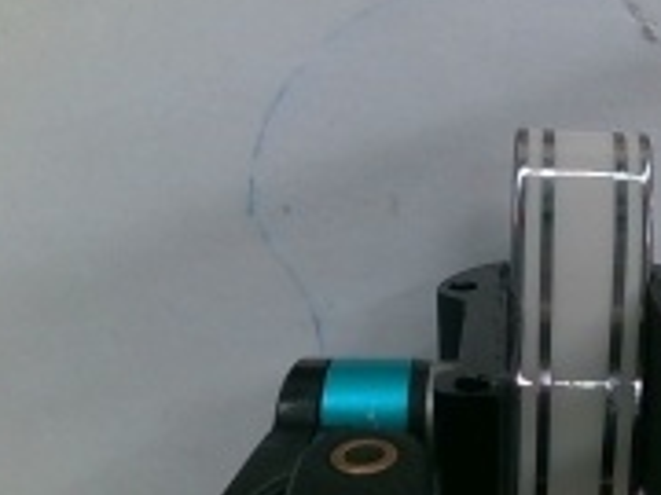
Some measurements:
Measured from the camera, the surface at 604,126 is 12.4 cm away.
The camera depth at the surface at 266,119 is 13.1 cm.
The estimated depth of the surface at 258,78 from the camera is 13.4 cm.
For the surface at 402,460 versus the surface at 130,361, closer to the camera is the surface at 402,460.
The depth of the surface at 343,265 is 12.0 cm.
As the crow flies, the surface at 604,126 to the surface at 258,78 is 5.6 cm.
The distance separating the surface at 163,298 and the surface at 130,361 is roughly 1.0 cm.
Seen from the camera, the surface at 163,298 lies at a depth of 12.1 cm.
